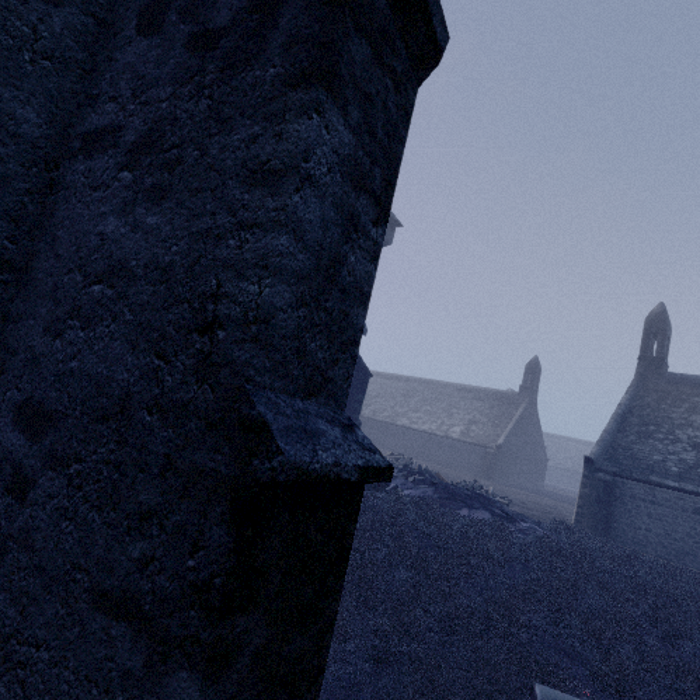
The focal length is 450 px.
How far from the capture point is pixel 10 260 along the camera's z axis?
167 centimetres

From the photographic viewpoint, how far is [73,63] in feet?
5.75

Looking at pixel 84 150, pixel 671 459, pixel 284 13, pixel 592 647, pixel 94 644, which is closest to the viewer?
pixel 94 644

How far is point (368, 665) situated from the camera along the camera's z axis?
383cm

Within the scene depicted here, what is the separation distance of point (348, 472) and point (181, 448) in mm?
462

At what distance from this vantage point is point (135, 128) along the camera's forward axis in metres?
1.61

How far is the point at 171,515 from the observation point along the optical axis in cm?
119

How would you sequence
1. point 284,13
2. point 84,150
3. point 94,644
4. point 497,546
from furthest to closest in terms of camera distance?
point 497,546, point 84,150, point 284,13, point 94,644

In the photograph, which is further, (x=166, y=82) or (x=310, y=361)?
(x=166, y=82)

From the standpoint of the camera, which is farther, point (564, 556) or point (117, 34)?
point (564, 556)

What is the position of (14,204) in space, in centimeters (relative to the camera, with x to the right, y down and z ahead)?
(-117, -51, 167)

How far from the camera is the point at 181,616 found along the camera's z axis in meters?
1.11

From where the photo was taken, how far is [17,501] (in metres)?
1.44

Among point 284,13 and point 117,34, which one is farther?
point 117,34

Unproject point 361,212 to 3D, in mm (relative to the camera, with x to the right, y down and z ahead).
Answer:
(47, -502, 1646)

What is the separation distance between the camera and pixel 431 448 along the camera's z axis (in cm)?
4332

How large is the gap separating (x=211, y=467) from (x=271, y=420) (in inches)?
7.8

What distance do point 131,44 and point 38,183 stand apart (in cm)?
62

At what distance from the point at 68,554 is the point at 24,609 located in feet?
0.67

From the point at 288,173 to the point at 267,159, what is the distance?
0.32ft

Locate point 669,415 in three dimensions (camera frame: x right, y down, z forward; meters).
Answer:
(15.76, 3.24, 20.95)

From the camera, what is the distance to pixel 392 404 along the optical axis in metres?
50.3

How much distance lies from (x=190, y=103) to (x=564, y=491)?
206 ft
